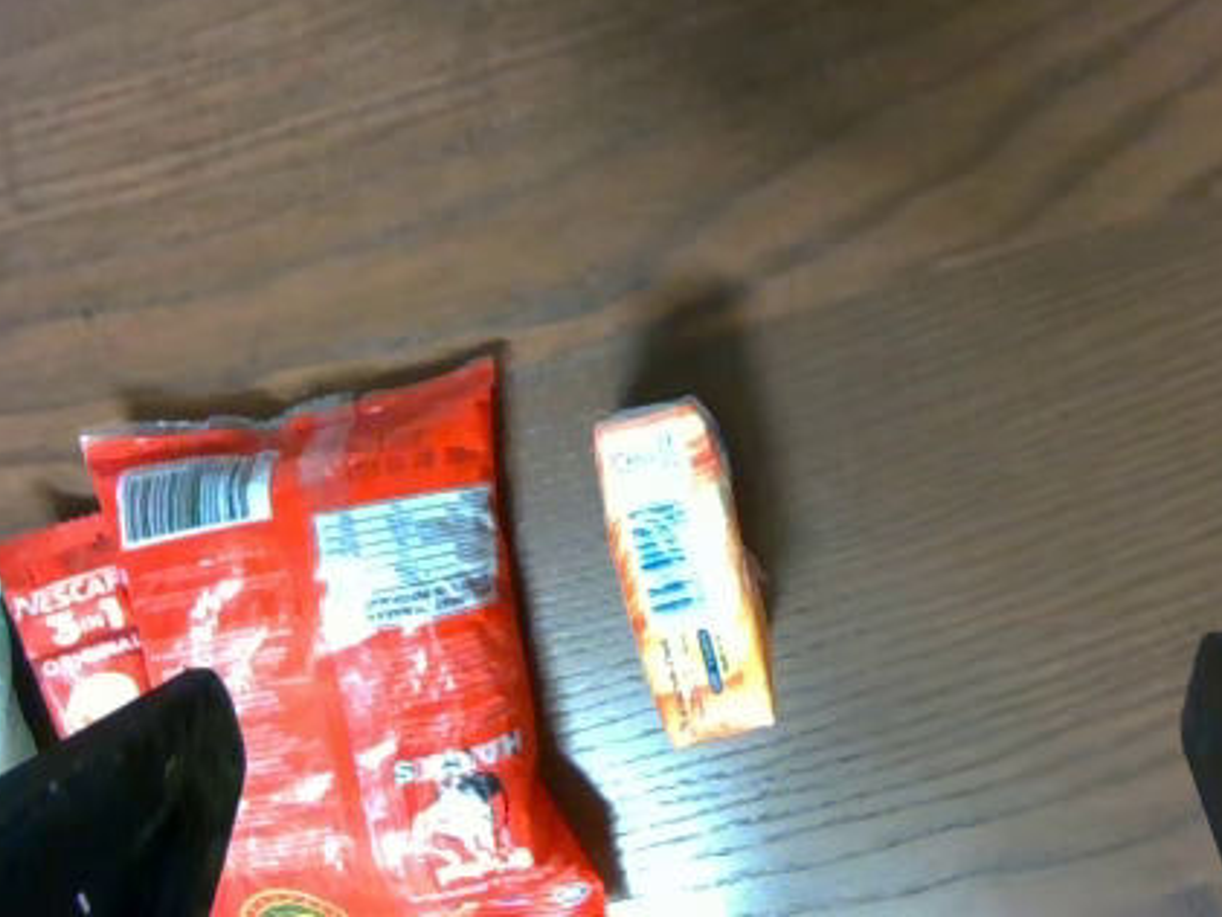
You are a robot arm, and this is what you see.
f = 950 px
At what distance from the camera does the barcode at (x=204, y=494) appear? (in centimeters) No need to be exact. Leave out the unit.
24
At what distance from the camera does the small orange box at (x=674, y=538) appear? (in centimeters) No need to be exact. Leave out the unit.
21
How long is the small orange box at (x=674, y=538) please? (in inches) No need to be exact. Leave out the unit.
3
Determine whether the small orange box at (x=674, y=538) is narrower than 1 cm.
No
